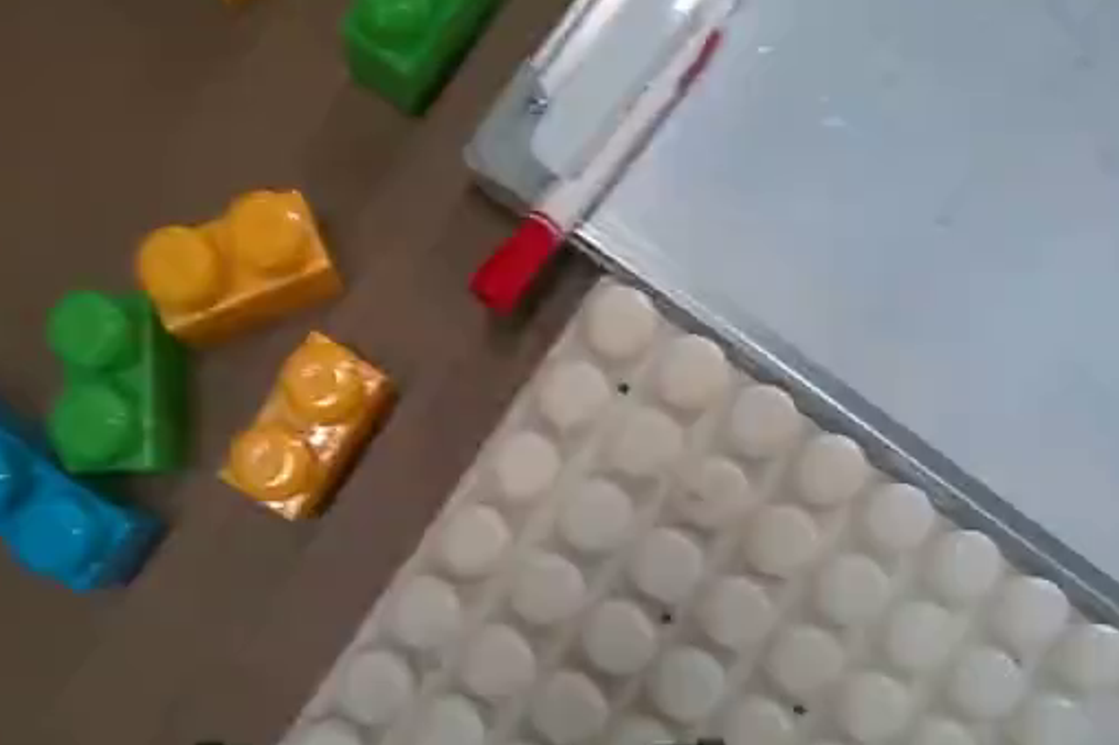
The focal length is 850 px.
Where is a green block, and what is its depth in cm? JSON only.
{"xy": [119, 407], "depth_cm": 28.3}
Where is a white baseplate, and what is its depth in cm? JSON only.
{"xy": [660, 561], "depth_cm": 30.8}
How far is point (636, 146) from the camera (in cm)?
31.8
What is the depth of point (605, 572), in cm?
31.0
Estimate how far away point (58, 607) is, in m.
0.333
